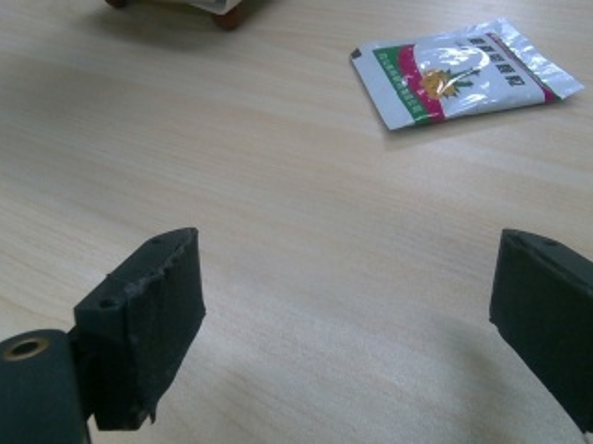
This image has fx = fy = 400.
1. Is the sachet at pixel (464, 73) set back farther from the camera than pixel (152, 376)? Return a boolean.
True
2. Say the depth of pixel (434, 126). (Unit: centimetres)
Approx. 16.5 cm.
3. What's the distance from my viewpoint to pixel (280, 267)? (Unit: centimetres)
Approx. 13.2 cm.
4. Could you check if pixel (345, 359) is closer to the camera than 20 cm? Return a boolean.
True
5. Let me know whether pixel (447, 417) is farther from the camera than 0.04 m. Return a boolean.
True
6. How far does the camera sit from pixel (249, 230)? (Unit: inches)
Approx. 5.6 in.
